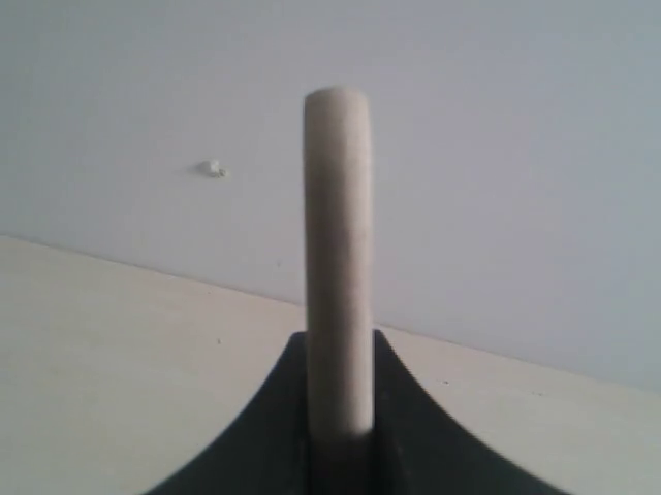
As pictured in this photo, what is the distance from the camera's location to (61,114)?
0.415m

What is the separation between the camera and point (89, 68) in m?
0.397

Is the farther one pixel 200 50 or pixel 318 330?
pixel 200 50

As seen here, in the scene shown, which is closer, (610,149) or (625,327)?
(610,149)

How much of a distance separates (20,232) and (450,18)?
1.369 feet

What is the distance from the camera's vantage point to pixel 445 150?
442mm

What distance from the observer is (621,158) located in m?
0.447

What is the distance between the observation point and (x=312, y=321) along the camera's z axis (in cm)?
7.7

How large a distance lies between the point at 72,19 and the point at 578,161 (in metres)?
0.424

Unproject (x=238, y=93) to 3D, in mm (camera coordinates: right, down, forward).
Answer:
(-73, -108, 411)

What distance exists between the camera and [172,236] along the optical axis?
479 millimetres

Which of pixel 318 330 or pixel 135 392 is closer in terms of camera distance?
pixel 318 330

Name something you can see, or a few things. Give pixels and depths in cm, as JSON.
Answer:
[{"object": "grey-white wall", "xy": [496, 124], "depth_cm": 43.0}, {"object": "paint brush", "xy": [338, 237], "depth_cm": 7.3}]

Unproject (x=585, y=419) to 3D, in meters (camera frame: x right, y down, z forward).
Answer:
(0.261, 0.195, 0.522)

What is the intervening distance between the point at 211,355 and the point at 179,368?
0.031 metres

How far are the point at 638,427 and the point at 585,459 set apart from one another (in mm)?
111

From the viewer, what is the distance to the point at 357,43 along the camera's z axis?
15.49 inches

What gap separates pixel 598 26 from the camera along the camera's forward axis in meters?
0.385
